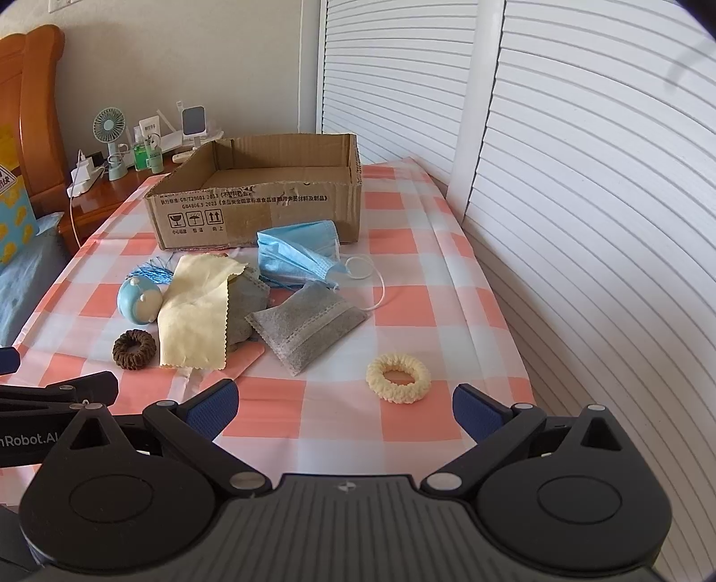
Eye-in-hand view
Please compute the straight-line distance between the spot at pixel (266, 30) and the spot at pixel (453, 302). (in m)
about 1.042 metres
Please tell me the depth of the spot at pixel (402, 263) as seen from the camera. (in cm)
about 35.6 centimetres
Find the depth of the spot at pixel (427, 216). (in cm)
about 43.8 centimetres
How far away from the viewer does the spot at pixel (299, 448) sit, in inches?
about 8.0 inches
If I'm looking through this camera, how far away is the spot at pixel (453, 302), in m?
about 0.313 metres
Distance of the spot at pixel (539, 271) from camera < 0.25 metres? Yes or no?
no
